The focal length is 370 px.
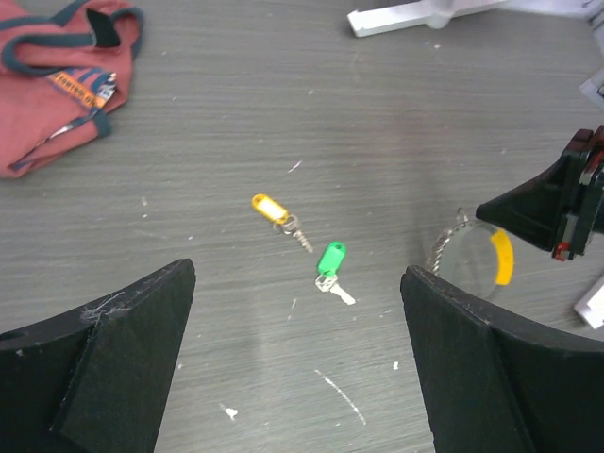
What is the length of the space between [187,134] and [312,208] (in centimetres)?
17.9

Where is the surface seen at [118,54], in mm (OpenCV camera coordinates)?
(-224, -211, 444)

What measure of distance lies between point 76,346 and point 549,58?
0.860 m

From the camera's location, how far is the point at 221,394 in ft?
1.216

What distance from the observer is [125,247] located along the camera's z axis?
1.291ft

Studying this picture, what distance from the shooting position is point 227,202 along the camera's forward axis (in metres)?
0.437

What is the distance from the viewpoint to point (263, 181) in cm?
45.7

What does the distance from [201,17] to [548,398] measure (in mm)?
588

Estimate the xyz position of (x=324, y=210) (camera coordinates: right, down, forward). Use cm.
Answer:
(2.7, -2.2, 46.4)

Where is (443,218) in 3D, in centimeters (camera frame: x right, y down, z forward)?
(19.2, -1.3, 50.4)

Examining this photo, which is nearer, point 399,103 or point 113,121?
point 113,121

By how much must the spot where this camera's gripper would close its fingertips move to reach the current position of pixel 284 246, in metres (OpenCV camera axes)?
(-0.019, 0.005, 0.287)

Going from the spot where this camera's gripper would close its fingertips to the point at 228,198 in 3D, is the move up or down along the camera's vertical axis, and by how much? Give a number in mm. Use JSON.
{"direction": "up", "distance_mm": 52}

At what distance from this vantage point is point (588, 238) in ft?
0.967

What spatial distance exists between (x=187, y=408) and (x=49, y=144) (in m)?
0.305

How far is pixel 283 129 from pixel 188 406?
34.2cm

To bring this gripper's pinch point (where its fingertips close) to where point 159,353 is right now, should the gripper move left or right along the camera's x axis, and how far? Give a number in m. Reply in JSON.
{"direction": "left", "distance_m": 0.043}

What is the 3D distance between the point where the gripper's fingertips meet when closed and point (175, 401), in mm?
286

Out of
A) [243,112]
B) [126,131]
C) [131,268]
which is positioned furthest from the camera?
[243,112]

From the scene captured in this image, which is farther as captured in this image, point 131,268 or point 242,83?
point 242,83

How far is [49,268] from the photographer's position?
0.369 metres

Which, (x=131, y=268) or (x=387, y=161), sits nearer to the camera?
(x=131, y=268)

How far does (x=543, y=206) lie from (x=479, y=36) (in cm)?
46.8

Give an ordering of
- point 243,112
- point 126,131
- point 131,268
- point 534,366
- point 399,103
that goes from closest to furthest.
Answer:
point 534,366 < point 131,268 < point 126,131 < point 243,112 < point 399,103

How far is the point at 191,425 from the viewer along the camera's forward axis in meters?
0.355

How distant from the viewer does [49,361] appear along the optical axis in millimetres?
65

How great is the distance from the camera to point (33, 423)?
2.57 inches
